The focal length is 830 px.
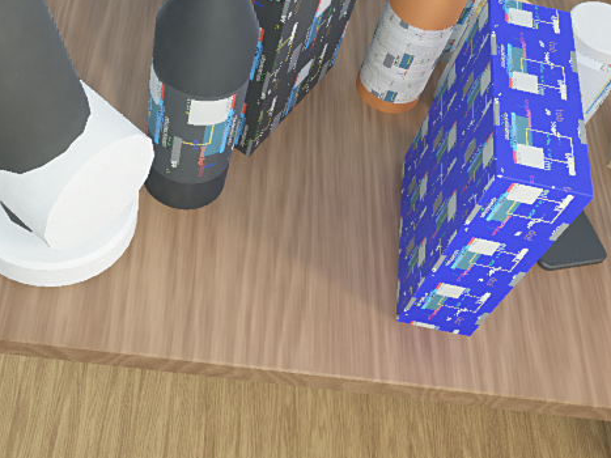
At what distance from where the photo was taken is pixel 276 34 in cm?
64.0

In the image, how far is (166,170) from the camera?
2.228ft

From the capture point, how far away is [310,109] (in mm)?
816

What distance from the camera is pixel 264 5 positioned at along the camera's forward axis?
0.626 metres

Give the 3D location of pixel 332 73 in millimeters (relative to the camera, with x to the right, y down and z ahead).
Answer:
(28, -159, 849)

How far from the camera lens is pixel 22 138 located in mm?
510

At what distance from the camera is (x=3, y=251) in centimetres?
62.3

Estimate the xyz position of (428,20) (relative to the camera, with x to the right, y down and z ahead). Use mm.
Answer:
(107, -183, 733)

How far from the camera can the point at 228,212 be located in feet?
2.395

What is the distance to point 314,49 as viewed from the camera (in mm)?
750

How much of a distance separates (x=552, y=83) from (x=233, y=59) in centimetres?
22.4

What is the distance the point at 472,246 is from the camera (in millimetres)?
605

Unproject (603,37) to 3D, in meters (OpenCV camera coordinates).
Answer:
(0.272, -0.176, 0.783)
